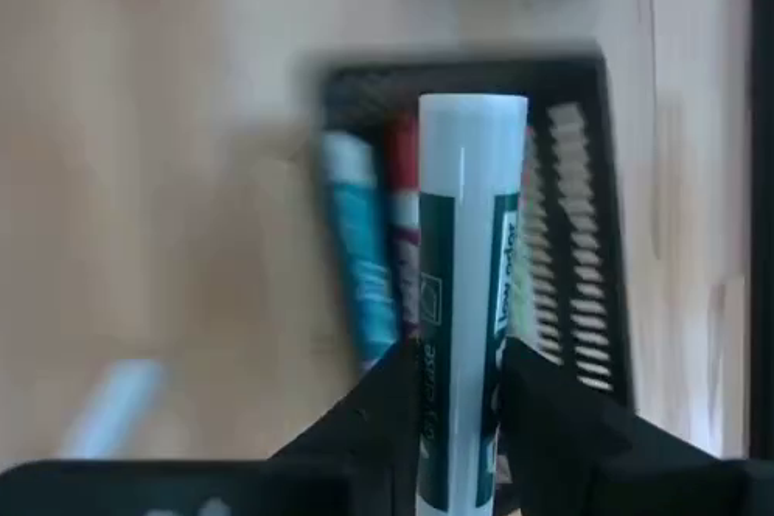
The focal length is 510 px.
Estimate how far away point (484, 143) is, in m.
0.077
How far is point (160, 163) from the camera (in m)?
0.164
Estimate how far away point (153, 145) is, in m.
0.162
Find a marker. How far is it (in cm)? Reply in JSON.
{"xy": [459, 297], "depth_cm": 8.3}
